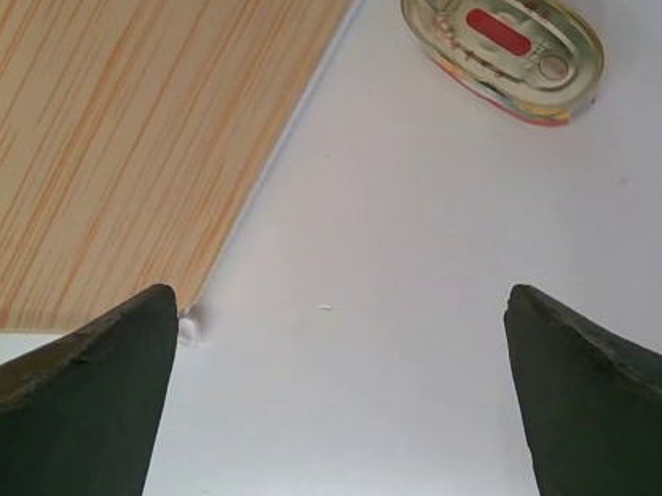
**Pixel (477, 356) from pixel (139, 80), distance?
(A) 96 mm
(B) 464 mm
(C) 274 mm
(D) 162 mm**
(C) 274 mm

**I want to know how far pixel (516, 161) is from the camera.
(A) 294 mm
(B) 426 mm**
(B) 426 mm

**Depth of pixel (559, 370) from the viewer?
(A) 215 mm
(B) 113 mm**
(B) 113 mm

